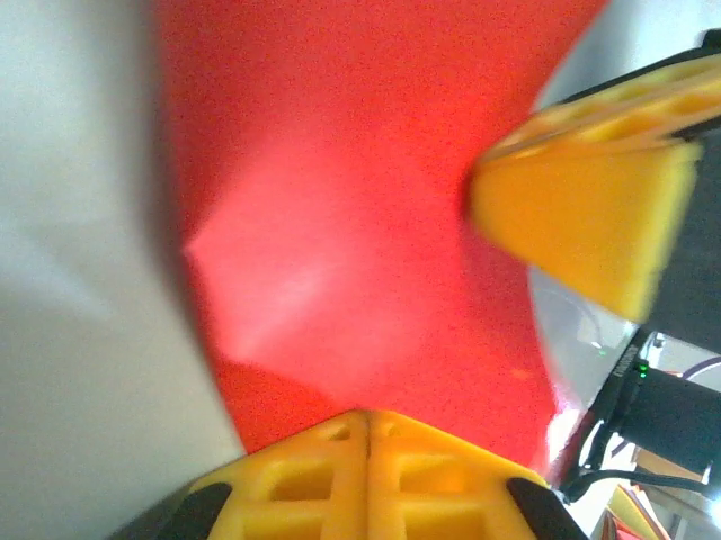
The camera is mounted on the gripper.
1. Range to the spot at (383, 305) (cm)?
8.8
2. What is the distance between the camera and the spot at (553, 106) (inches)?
4.5
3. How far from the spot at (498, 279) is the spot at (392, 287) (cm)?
4.9
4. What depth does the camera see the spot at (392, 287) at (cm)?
8.9
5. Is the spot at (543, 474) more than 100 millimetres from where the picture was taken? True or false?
True.
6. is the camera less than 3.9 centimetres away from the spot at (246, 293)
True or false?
False.
